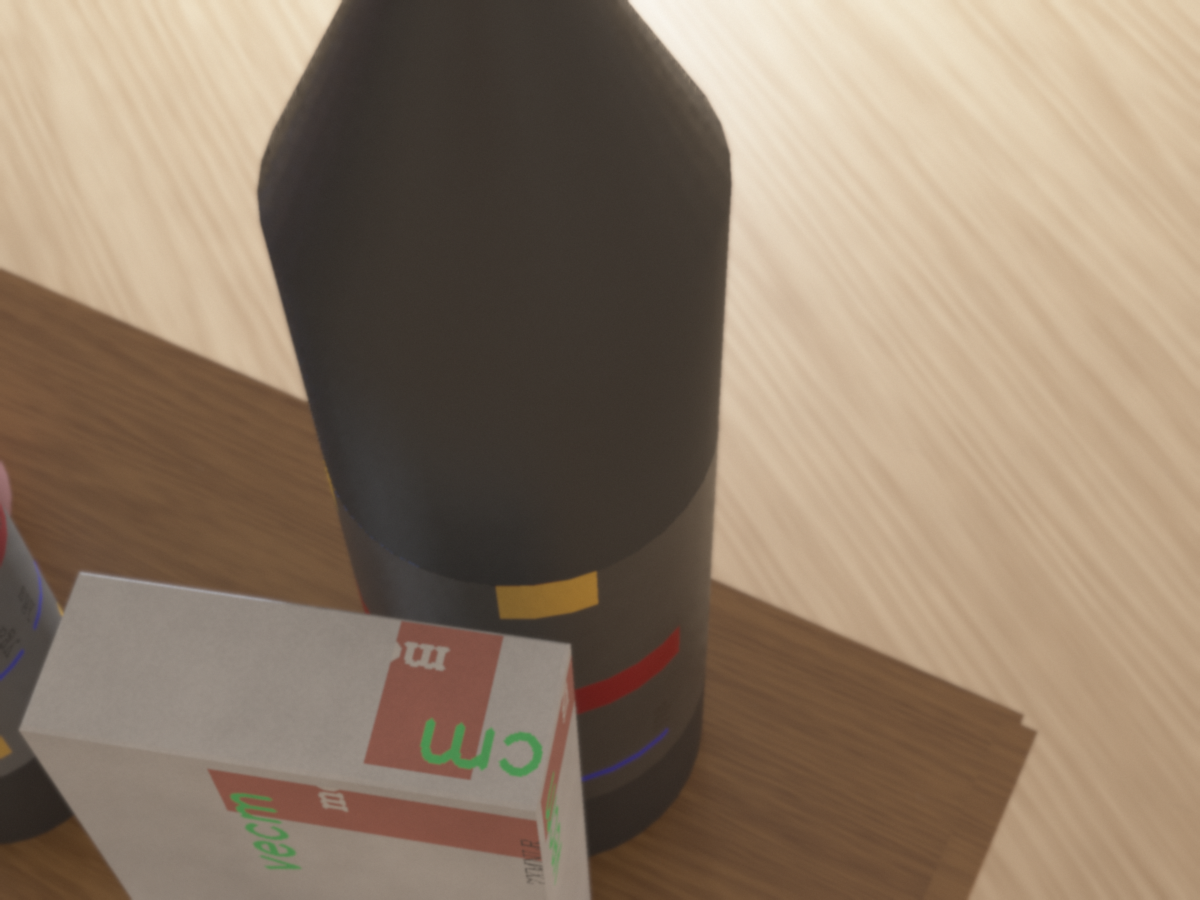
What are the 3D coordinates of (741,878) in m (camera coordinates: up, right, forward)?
(-0.118, 0.039, 0.503)

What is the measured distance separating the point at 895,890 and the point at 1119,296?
82.1 centimetres

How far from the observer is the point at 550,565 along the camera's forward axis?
1.221ft

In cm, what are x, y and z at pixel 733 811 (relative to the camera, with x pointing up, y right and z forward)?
(-10.2, 3.8, 51.4)

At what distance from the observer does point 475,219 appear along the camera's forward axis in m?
0.301

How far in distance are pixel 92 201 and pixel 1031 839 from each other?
2.557 ft

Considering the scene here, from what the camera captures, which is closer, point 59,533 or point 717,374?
point 717,374

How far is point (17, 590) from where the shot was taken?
0.447 meters

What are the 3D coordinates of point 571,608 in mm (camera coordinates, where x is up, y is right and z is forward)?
(-34, -6, 388)

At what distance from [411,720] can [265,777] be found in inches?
1.16

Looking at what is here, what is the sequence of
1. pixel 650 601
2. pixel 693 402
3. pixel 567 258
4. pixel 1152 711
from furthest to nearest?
pixel 1152 711
pixel 650 601
pixel 693 402
pixel 567 258

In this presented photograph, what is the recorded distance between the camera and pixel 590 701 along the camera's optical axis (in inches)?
16.84

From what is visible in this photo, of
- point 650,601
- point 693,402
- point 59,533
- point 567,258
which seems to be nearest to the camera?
point 567,258

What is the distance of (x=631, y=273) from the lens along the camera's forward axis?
31.4 cm

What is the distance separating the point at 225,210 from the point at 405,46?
104.6 cm

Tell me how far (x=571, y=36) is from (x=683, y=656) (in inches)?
7.62

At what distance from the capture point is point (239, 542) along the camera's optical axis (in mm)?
567

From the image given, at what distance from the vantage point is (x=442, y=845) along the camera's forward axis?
35.6 centimetres

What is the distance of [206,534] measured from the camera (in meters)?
0.569

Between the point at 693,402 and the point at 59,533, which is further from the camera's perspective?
the point at 59,533

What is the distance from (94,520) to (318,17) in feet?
2.996

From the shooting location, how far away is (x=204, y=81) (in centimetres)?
137.5
